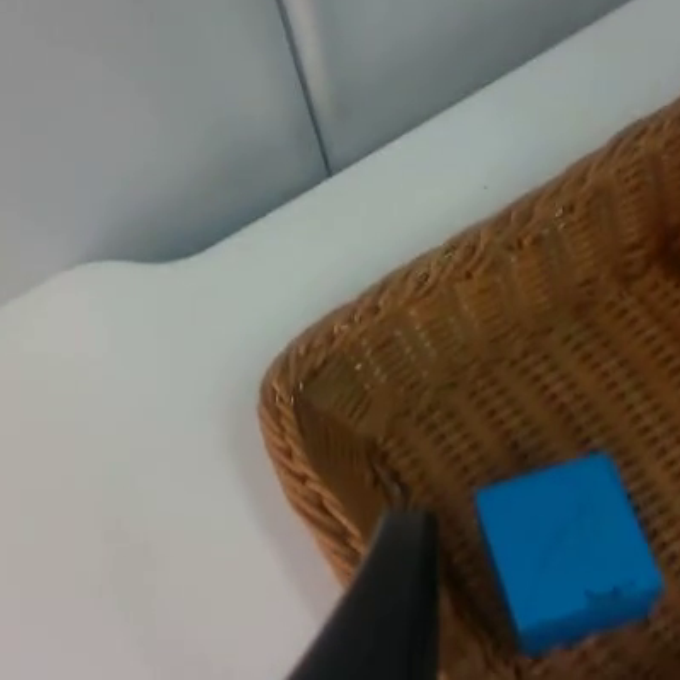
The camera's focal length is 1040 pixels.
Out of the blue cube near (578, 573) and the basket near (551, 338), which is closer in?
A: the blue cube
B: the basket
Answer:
A
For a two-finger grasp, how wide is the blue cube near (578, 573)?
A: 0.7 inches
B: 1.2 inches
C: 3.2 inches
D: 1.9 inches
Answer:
D
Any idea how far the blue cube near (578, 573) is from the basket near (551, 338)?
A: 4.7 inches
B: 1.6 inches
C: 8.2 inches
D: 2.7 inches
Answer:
A
